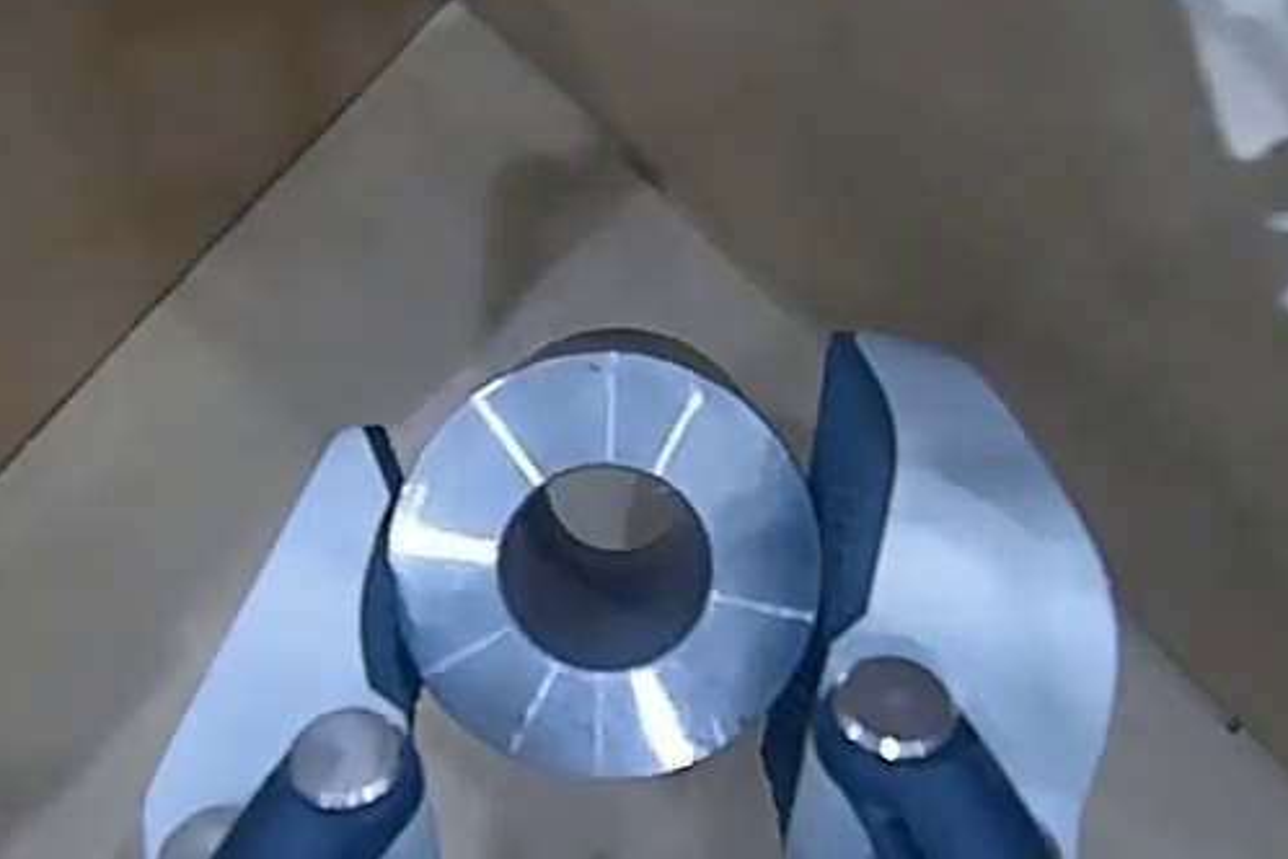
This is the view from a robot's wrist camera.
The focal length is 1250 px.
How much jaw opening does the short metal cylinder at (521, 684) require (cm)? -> 3.7 cm
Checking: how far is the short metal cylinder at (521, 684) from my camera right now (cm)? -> 10.8 cm
